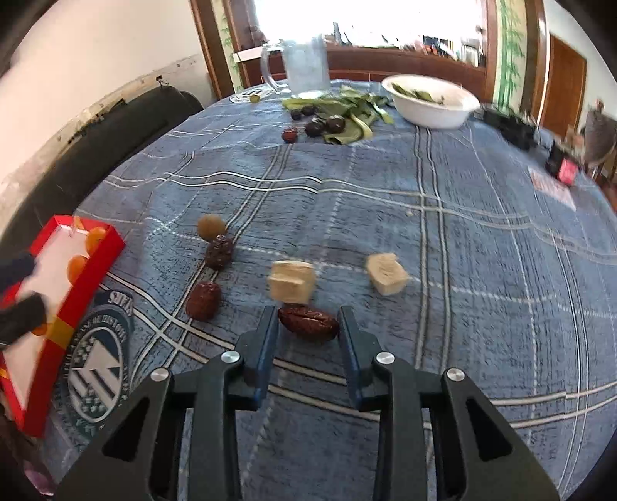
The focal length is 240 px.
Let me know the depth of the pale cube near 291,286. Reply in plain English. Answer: 12.2cm, roughly.
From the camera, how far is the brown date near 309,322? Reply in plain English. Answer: 11.1cm or so.
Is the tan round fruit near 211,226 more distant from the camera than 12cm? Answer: yes
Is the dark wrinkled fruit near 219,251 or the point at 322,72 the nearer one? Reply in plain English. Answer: The closer one is the dark wrinkled fruit near 219,251.
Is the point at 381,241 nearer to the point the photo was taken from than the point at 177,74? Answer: yes
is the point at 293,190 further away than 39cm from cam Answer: no
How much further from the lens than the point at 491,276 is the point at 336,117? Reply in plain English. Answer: 14.3cm, approximately.
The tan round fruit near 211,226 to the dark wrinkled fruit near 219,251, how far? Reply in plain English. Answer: Close to 2.4cm.
